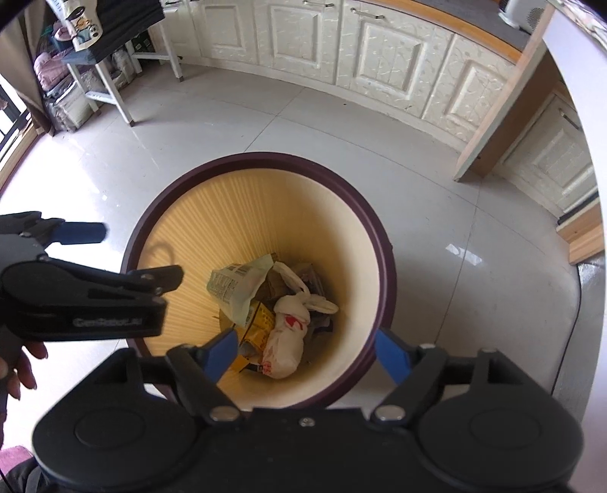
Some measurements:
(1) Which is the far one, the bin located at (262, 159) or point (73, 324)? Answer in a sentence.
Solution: The bin located at (262, 159) is farther.
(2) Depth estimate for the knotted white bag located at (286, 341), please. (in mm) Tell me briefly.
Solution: Estimated at 374 mm.
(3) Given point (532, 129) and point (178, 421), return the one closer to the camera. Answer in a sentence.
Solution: It looks like point (178, 421) is nearer.
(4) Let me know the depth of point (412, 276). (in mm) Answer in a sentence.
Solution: It's about 775 mm away.
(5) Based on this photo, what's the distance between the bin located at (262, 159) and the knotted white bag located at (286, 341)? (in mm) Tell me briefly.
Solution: About 237 mm, straight-line.
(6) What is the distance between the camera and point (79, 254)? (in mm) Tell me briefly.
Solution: Looks like 781 mm.
